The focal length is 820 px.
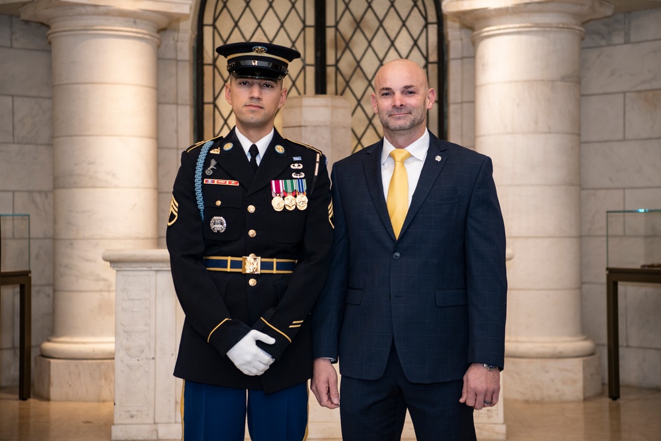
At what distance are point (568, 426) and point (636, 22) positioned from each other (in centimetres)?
375

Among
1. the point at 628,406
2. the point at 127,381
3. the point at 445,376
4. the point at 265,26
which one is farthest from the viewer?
the point at 265,26

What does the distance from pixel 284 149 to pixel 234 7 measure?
569cm

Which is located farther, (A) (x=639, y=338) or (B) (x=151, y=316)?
(A) (x=639, y=338)

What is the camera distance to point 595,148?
7676mm

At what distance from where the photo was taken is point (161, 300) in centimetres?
538

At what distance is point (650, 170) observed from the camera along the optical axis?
24.5 ft

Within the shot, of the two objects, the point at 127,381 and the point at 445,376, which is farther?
the point at 127,381

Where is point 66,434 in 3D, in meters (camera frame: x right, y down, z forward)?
(-1.84, 1.49, 5.74)

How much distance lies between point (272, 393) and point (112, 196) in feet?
14.2

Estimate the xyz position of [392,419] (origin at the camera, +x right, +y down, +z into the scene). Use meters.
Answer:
(0.23, 0.74, 3.05)

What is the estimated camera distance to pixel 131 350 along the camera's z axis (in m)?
5.37

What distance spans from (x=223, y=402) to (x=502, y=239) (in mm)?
1186

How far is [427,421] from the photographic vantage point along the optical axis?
9.73 feet

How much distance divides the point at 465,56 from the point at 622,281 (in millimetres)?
2607

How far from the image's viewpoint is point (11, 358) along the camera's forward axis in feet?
24.5

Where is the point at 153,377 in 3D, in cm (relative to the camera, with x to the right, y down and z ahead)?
(-115, 102, 537)

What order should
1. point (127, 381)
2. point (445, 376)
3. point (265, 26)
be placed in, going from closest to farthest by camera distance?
point (445, 376) → point (127, 381) → point (265, 26)

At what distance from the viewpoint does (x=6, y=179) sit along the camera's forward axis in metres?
7.50

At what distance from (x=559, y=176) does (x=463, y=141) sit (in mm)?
1323

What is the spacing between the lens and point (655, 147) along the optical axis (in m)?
7.45

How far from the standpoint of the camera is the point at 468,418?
9.91 ft

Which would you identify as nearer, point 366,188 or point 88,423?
point 366,188
